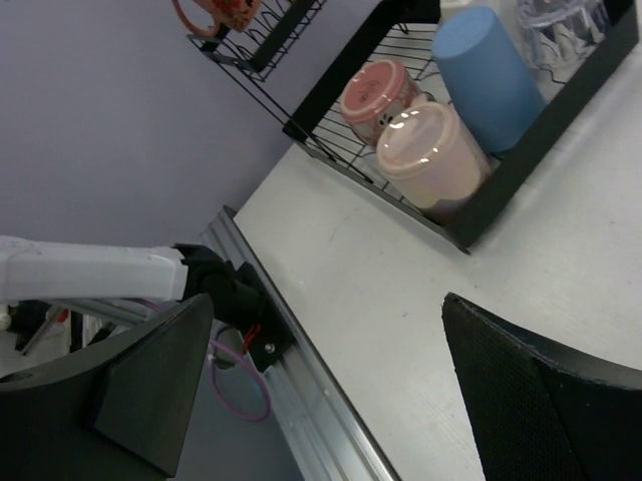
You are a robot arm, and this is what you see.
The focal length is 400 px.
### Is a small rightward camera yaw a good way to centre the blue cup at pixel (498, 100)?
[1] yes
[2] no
[1]

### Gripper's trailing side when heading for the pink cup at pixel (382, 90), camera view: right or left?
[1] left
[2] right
[1]

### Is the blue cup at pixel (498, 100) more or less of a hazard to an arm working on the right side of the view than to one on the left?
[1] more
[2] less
[1]

